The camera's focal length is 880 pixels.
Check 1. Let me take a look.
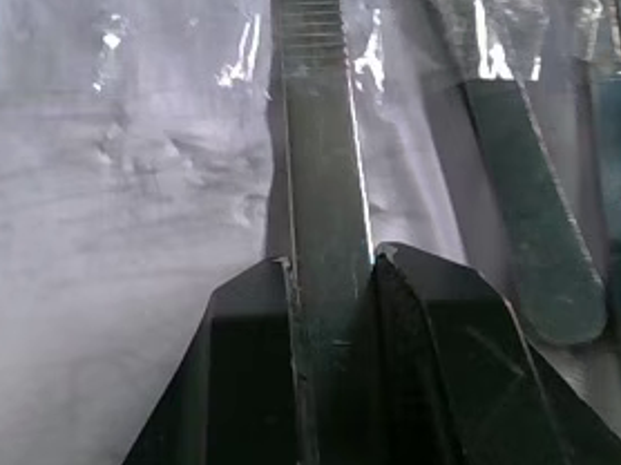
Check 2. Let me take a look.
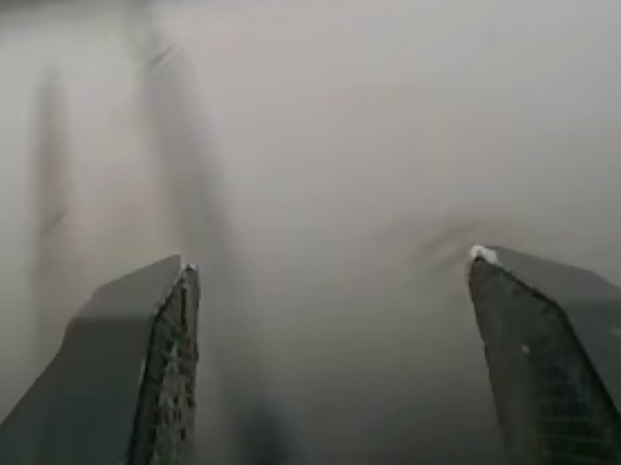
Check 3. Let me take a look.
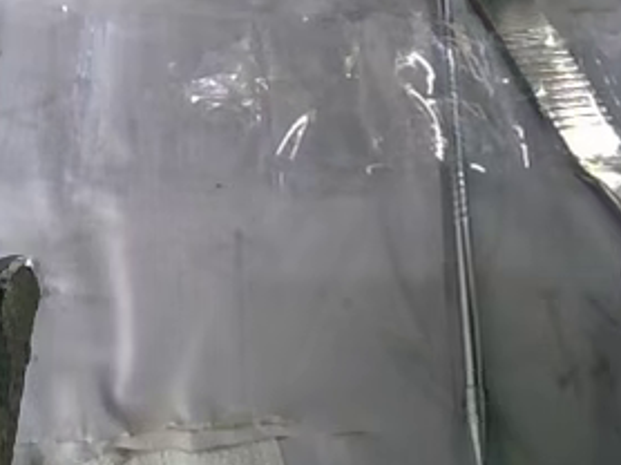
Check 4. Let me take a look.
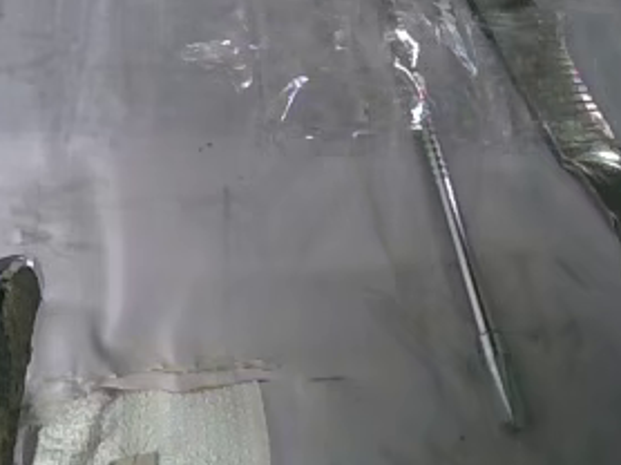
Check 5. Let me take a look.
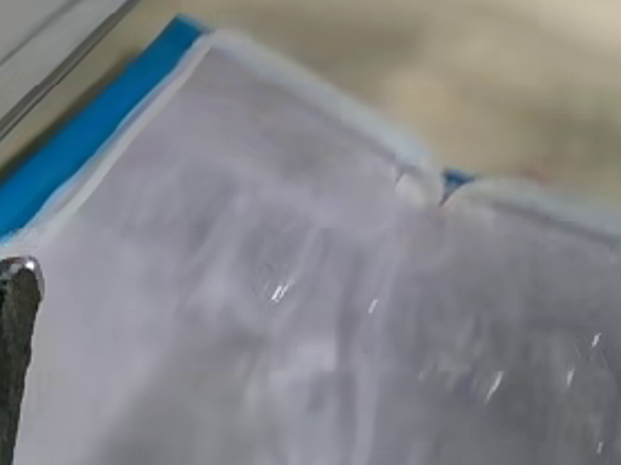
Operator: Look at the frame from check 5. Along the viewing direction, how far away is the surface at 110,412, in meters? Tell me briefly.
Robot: I'd say 0.159 metres.
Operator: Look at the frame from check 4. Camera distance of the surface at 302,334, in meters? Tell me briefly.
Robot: Somewhere near 0.111 metres.
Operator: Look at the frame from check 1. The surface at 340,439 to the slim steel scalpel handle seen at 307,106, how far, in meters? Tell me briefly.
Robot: Roughly 0.050 metres in a straight line.
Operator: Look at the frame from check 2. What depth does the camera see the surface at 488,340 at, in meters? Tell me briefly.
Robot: Maybe 0.103 metres.
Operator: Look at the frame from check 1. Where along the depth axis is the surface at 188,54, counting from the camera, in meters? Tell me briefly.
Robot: It's about 0.130 metres away.
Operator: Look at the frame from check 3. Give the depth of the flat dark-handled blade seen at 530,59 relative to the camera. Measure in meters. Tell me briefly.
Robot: 0.146 metres from the camera.
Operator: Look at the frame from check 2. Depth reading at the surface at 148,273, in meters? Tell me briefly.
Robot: Roughly 0.091 metres from the viewpoint.
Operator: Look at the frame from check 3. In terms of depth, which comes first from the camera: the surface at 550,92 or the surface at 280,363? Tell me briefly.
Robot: Closer: the surface at 280,363
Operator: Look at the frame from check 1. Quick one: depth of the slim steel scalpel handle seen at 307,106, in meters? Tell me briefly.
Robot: Roughly 0.120 metres from the viewpoint.
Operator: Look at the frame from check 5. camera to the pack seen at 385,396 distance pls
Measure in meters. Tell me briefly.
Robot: Somewhere near 0.184 metres.
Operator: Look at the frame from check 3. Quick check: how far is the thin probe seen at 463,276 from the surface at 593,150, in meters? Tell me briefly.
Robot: It's about 0.032 metres.
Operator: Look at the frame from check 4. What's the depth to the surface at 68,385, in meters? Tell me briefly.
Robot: Its depth is about 0.104 metres.
